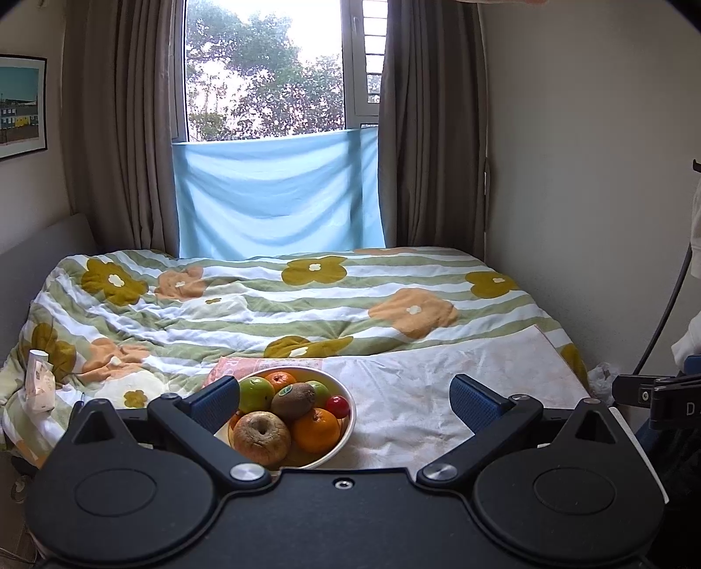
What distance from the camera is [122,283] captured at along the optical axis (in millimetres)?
1124

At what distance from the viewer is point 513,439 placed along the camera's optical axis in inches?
2.96

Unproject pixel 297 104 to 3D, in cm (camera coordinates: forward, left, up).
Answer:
(144.4, 23.8, 103.0)

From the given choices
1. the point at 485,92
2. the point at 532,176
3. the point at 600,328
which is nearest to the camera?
the point at 600,328

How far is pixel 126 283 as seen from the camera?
114.6 cm

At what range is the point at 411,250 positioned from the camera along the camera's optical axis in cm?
151.4

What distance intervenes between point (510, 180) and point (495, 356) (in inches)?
43.34

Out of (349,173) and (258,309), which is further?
(349,173)

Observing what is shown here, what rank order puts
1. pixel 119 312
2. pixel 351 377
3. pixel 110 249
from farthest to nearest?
pixel 110 249 → pixel 119 312 → pixel 351 377

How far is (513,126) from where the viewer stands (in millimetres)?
1158

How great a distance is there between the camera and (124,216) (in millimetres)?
1355

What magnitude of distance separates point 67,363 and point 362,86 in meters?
1.77

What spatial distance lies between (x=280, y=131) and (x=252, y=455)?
1.59 m

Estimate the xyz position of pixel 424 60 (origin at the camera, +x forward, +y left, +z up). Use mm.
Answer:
(1184, -382, 1150)

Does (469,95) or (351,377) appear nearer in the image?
(351,377)

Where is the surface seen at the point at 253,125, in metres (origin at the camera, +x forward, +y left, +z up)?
(1.461, 0.465, 0.925)

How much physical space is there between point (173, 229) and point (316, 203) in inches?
31.18

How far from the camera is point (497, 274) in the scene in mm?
1247

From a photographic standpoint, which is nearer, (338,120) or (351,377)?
(351,377)

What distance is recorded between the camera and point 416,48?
1167 mm

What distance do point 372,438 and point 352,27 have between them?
1824 millimetres

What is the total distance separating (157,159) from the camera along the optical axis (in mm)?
1314

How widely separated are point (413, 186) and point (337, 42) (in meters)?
0.90
